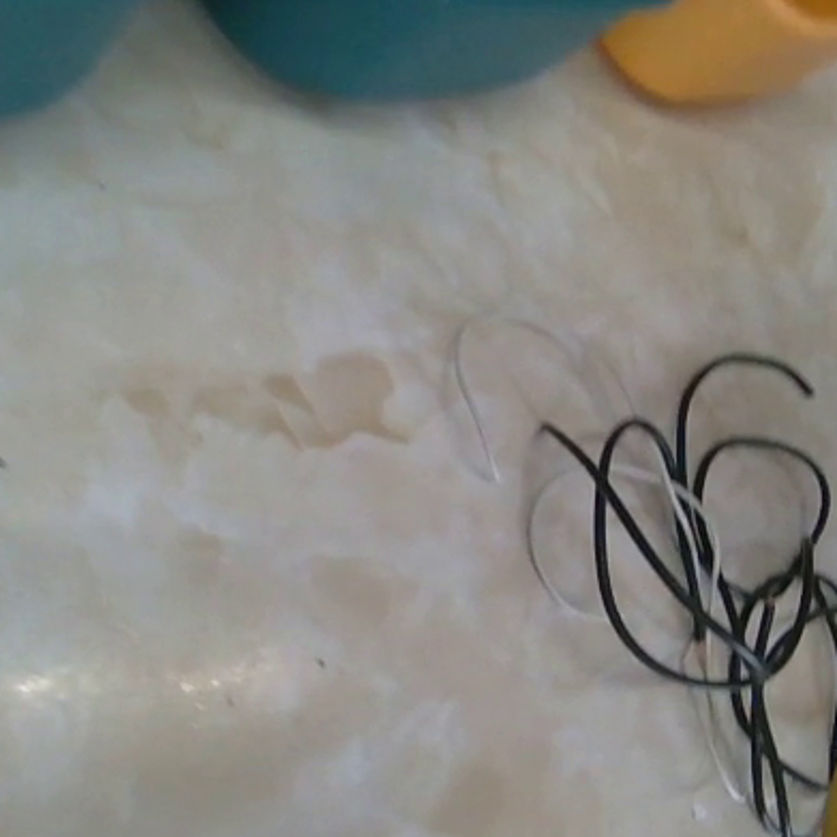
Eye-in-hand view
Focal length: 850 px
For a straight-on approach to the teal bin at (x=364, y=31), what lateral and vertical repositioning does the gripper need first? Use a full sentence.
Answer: To center the teal bin at (x=364, y=31) on the tool axis, the gripper moves 11 millimetres to the left and 81 millimetres up.
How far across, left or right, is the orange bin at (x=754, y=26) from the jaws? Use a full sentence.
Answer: The lateral move that lines the hand up with the orange bin at (x=754, y=26) is 118 millimetres to the right.
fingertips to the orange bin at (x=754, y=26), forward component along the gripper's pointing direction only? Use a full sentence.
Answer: Measured along the approach axis, the fingertips are short of the orange bin at (x=754, y=26) by 256 millimetres.
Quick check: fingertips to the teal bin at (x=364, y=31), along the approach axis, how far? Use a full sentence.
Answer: Measured along the approach axis, the fingertips are short of the teal bin at (x=364, y=31) by 165 millimetres.
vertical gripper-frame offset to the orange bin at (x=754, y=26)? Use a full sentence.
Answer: Seen from the wrist camera, the orange bin at (x=754, y=26) sits off the gripper axis vertically, at 87 millimetres up.
